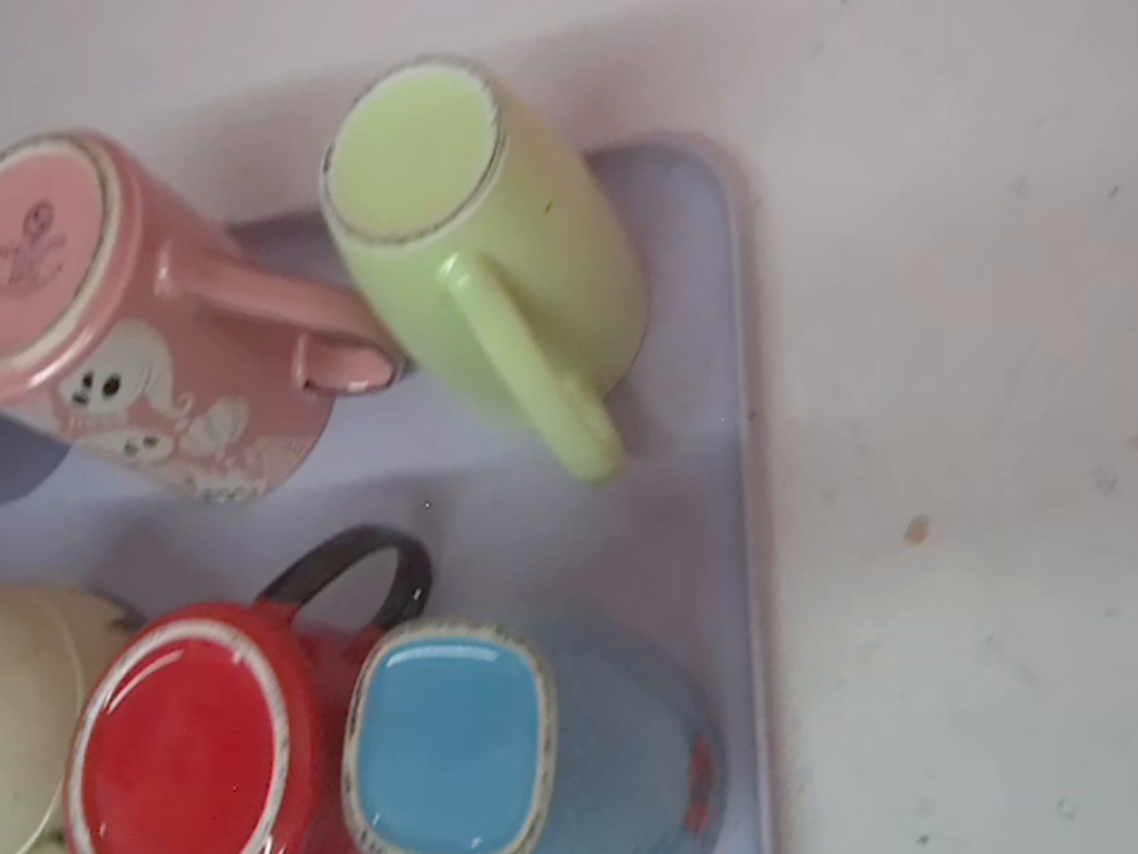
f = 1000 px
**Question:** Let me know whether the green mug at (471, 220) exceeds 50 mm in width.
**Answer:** Yes.

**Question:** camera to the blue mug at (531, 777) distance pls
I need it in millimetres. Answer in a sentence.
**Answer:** I'd say 204 mm.

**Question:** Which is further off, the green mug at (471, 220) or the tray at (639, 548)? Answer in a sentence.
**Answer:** The tray is further.

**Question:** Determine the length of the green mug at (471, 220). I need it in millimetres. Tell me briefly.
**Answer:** Looks like 118 mm.

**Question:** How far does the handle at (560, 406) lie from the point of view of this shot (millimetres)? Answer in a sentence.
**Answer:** It's roughly 279 mm from the lens.

